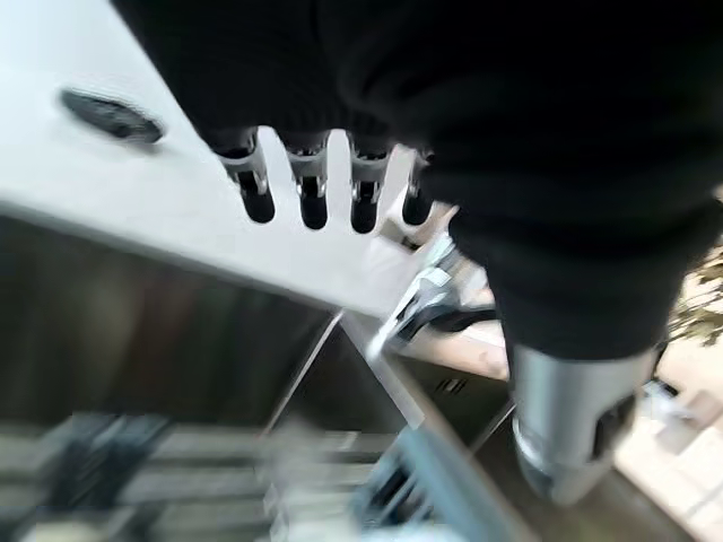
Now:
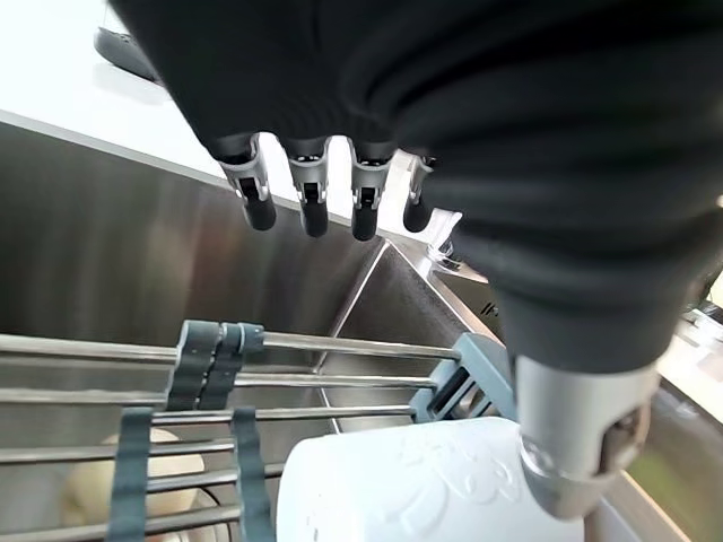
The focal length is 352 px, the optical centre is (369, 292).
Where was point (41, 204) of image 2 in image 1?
out of view
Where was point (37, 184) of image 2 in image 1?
out of view
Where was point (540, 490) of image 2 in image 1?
on the gripper
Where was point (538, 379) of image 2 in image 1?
on the gripper
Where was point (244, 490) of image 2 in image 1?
out of view
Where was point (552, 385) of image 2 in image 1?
on the gripper
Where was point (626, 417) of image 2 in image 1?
on the gripper
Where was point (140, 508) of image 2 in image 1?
out of view
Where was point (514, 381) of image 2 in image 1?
on the gripper
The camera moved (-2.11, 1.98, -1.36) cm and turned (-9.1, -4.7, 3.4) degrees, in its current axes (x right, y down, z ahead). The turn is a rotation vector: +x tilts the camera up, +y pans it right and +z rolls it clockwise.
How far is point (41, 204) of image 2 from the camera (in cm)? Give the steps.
Same point in image 1: out of view, so can't triangulate
Estimated depth ≈ 22.6 cm
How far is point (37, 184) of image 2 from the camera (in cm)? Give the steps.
Same point in image 1: out of view, so can't triangulate
Estimated depth ≈ 22.1 cm
